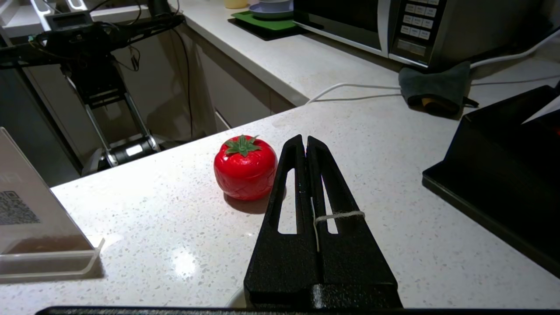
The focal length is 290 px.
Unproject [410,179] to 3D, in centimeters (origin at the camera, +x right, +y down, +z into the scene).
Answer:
(16.4, 2.2, 36.7)

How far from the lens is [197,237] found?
0.312m

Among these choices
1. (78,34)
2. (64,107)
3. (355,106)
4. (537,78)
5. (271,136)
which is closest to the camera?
(271,136)

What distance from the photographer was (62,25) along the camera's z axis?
87.7 centimetres

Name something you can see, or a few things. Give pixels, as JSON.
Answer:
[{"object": "thin white string", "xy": [339, 215]}]

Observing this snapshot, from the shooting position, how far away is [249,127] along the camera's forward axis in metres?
0.471

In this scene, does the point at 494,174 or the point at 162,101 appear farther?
the point at 162,101

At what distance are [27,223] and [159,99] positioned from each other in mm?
1426

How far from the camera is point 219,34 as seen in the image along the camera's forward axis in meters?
0.913

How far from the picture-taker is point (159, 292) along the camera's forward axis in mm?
266

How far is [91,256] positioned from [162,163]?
0.156 m

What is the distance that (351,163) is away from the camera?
39.0 cm

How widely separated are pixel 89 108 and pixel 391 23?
1055 mm

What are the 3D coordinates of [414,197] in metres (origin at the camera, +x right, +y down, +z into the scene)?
(0.158, 0.042, 0.342)

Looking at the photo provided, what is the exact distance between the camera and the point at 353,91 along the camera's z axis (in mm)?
559

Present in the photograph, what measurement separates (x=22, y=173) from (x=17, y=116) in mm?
1466

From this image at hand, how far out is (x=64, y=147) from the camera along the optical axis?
1.439m

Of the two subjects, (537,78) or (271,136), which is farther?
(537,78)
